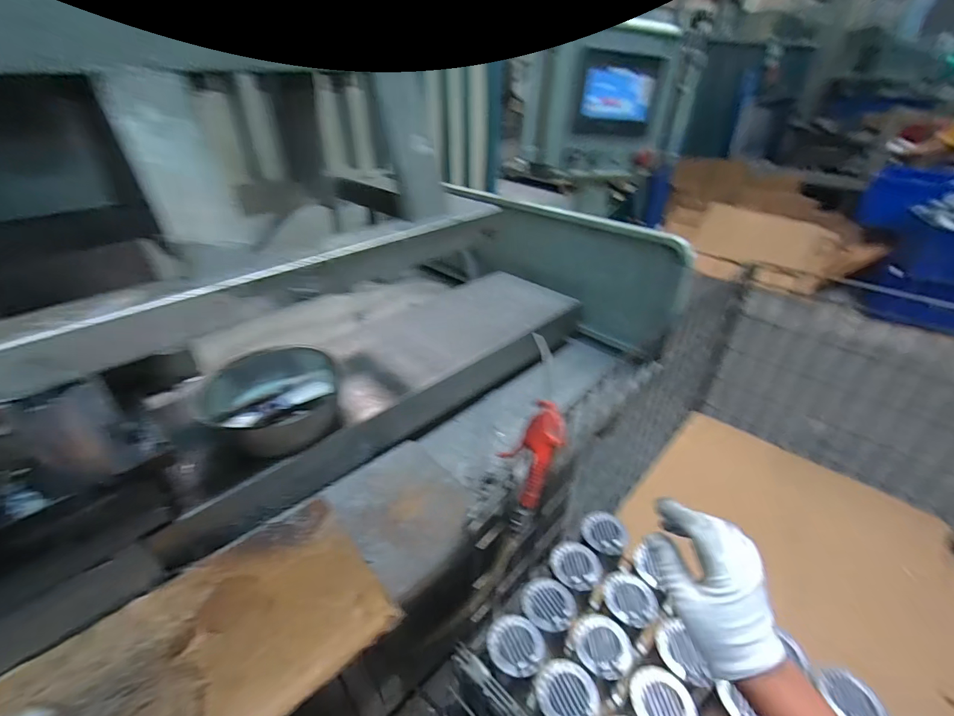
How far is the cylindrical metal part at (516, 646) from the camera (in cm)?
69.6
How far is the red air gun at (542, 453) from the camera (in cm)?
53.3
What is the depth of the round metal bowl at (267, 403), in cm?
61.3
